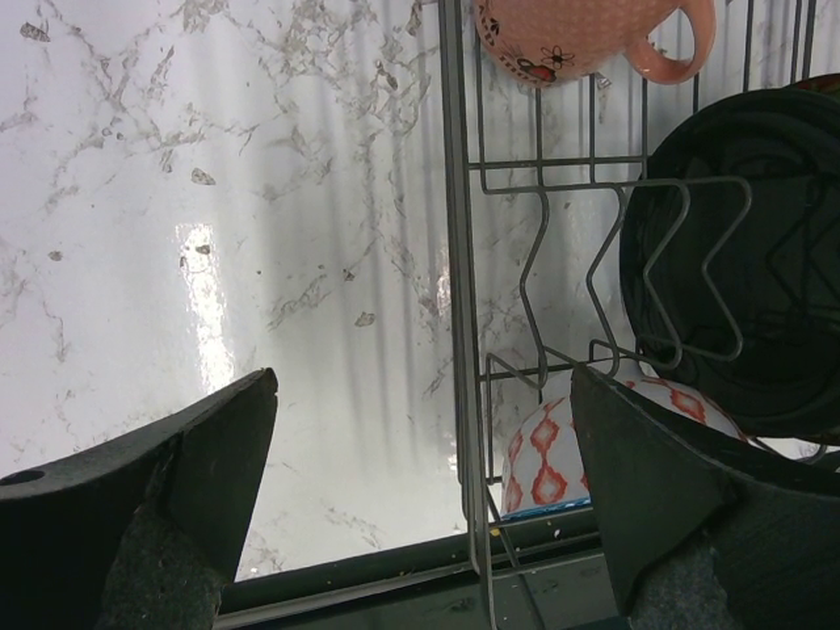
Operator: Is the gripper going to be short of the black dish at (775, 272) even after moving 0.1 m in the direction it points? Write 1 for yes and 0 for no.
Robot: 0
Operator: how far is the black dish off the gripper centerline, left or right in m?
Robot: Right 0.155 m.
